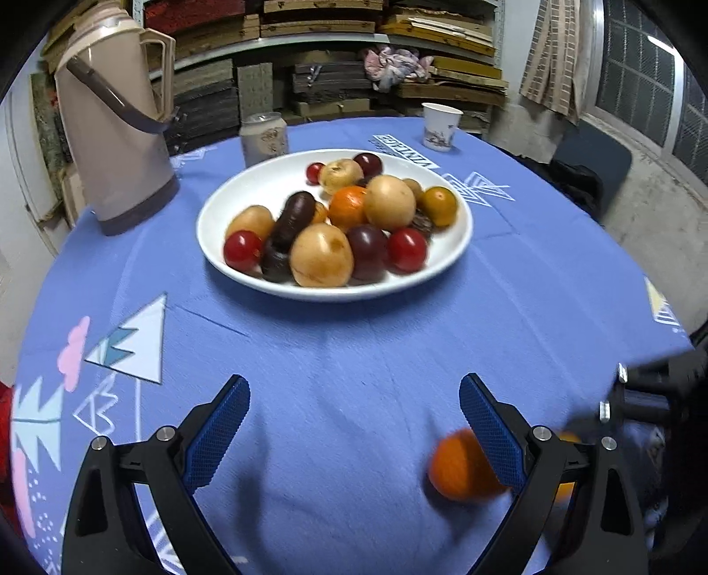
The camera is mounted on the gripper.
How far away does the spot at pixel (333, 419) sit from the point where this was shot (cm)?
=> approximately 14.8 cm
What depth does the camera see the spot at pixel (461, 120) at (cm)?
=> approximately 120.2 cm
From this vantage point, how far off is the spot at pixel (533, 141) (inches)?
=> approximately 44.8 in
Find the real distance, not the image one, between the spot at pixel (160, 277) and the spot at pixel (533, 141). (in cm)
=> approximately 179.7 cm
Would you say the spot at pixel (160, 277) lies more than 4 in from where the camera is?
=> yes
